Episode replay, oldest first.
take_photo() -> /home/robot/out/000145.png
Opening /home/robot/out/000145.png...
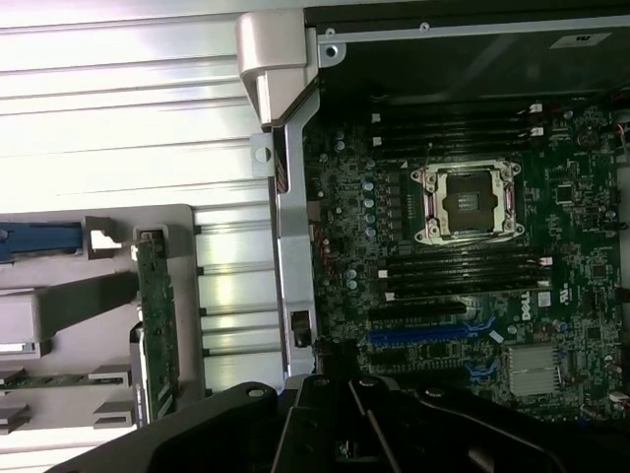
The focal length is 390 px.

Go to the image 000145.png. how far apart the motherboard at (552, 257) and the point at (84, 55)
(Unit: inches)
~18.8 inches
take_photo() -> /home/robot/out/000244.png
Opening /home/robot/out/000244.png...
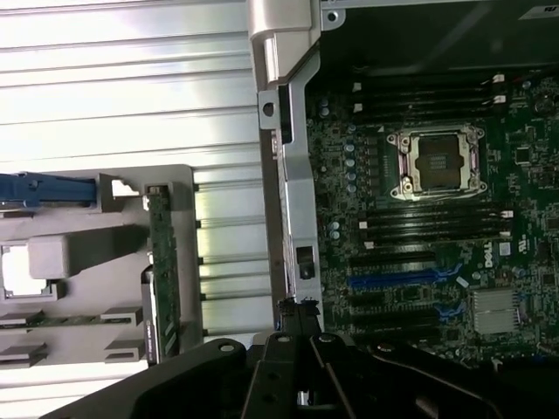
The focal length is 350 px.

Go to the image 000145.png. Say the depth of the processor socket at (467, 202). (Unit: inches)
~13.8 inches
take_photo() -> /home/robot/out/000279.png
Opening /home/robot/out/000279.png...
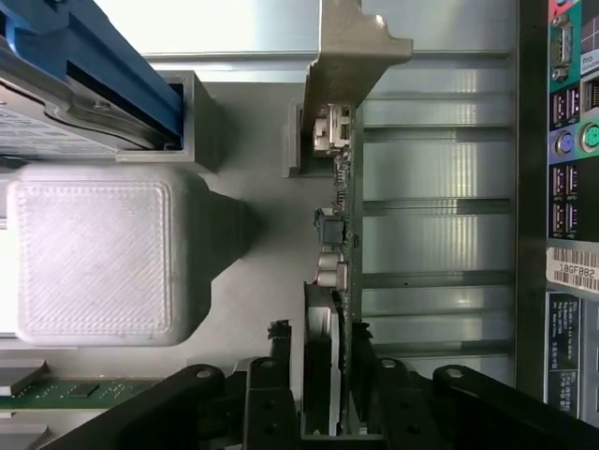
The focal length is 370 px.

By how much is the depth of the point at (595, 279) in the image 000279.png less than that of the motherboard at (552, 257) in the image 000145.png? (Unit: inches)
7.8 inches
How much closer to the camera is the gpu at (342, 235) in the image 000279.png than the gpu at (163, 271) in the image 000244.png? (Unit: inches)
7.2 inches
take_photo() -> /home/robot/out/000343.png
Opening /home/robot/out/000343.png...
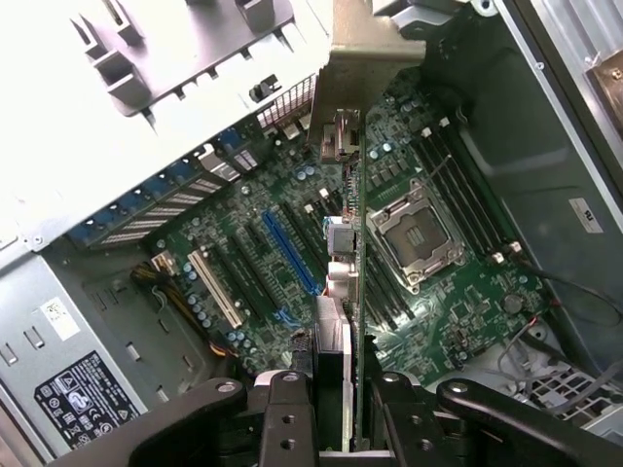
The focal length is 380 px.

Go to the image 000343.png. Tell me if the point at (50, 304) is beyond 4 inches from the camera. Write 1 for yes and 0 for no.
1
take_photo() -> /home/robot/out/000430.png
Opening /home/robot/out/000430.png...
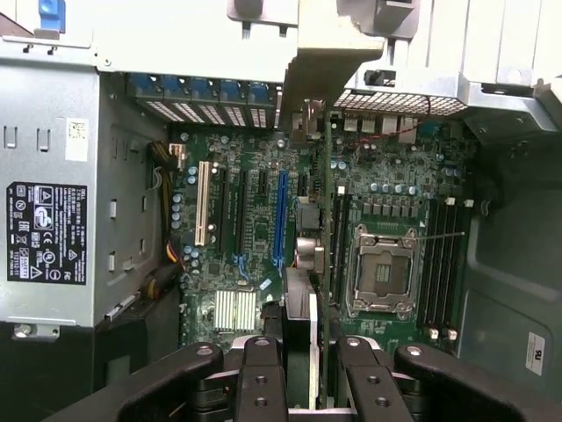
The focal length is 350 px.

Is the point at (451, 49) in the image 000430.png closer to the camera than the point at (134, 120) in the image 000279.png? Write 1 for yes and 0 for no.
0
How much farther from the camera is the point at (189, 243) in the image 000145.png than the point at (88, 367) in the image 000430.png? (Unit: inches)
5.5 inches
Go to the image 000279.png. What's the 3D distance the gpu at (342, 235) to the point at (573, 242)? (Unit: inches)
~4.7 inches
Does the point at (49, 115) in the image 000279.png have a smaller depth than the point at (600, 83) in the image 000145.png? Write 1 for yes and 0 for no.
1
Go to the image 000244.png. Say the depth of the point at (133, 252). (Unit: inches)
~14.0 inches
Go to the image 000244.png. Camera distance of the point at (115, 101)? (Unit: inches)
~14.3 inches
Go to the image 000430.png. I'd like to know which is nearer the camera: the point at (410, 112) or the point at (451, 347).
The point at (410, 112)
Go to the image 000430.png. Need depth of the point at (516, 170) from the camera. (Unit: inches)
~12.2 inches
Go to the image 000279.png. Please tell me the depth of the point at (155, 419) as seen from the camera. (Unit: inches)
~3.2 inches
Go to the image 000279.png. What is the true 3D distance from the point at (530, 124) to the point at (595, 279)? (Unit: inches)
~3.1 inches
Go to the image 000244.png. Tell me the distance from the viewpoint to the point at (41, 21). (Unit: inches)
~14.2 inches
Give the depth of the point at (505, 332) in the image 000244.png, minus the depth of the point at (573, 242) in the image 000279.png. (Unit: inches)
7.5 inches
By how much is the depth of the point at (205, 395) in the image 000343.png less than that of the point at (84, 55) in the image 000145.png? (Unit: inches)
10.4 inches
